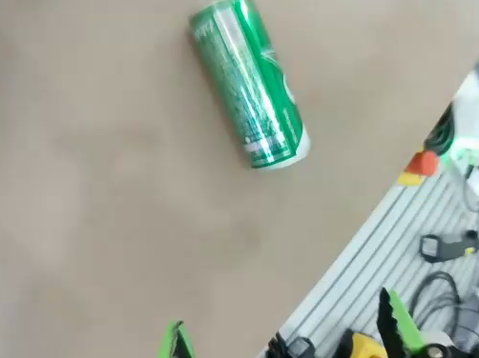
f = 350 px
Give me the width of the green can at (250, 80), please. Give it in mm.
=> 51 millimetres
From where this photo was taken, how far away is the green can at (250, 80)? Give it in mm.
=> 235 millimetres
